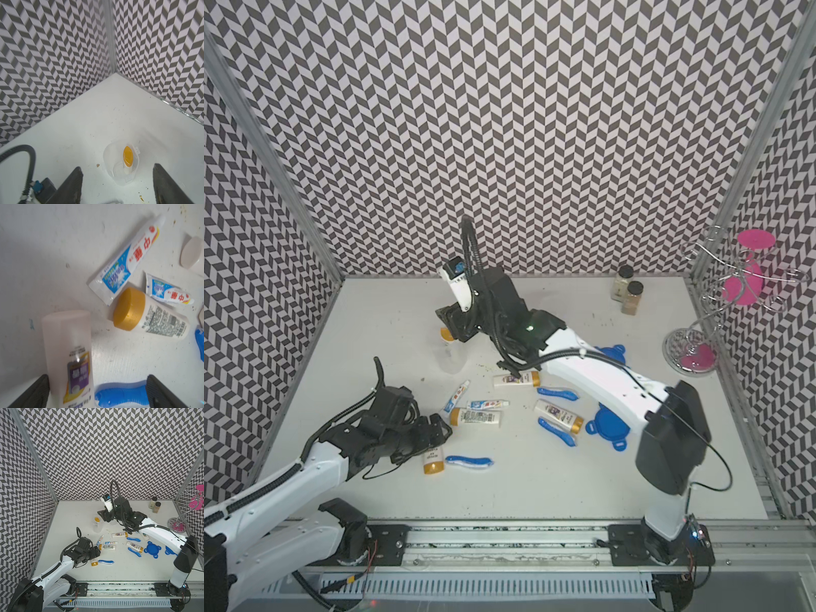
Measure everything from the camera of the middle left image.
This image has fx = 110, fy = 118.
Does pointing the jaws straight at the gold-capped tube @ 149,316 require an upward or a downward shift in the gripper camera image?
up
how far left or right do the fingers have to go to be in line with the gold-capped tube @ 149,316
right: 0.063 meters
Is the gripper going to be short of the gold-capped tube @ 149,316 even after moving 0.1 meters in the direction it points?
no
